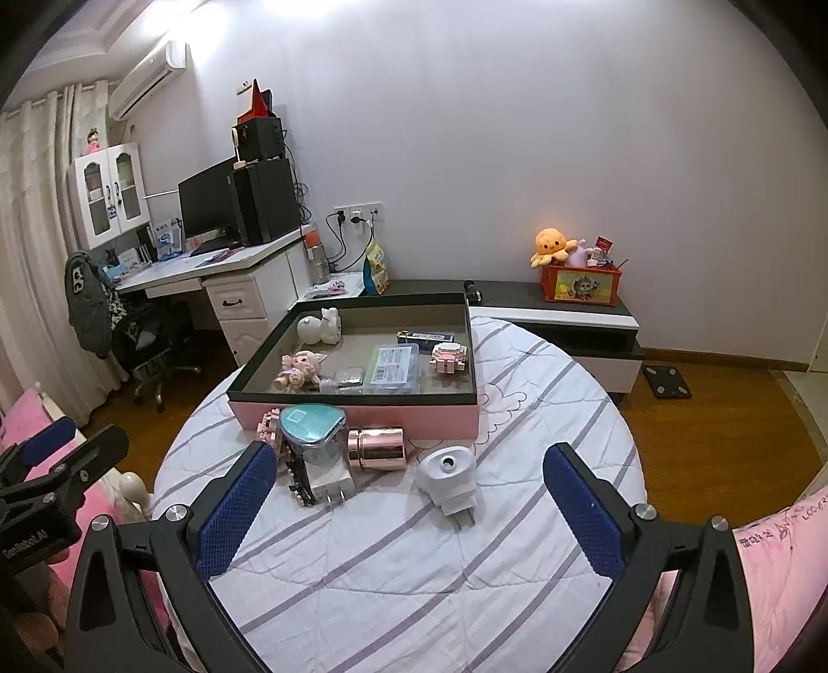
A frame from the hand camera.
Report the vector from the camera to the rose-gold cylinder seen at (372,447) as three numbers in inches, with axes x right, y down, z forward. -> (-1.2, 3.2, 10.8)
